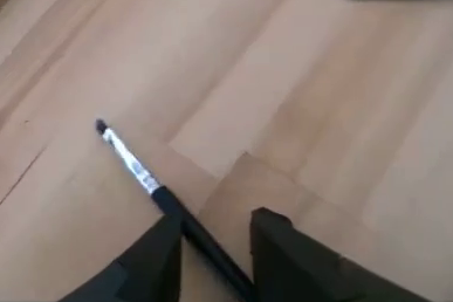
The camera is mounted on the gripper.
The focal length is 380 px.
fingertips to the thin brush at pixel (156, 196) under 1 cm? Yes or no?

no

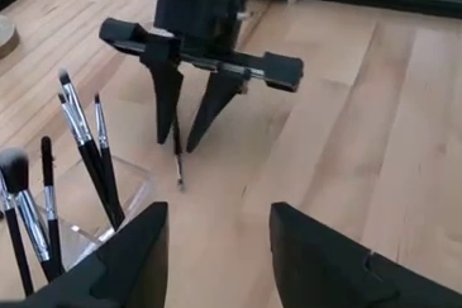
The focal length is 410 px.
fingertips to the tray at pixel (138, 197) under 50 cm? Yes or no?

yes

